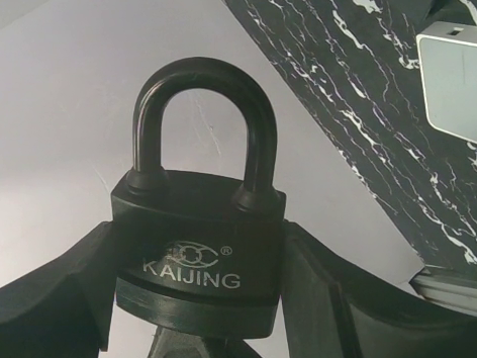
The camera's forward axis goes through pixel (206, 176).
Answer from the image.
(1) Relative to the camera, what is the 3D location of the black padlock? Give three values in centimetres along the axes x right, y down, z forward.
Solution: (-0.2, 1.3, 12.9)
